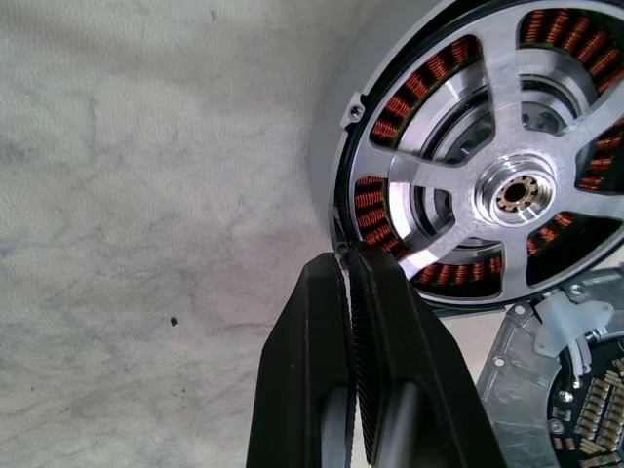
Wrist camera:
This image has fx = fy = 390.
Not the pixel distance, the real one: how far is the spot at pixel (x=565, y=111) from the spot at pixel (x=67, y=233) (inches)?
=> 5.7 inches
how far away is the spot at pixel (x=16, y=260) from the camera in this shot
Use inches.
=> 4.3 inches
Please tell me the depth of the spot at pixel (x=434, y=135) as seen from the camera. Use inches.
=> 4.1 inches
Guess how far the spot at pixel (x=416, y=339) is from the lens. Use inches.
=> 2.5 inches
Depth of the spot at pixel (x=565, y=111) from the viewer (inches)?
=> 4.1 inches
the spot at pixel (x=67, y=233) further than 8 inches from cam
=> no
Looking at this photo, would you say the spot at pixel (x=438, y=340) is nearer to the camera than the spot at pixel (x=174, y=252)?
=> yes
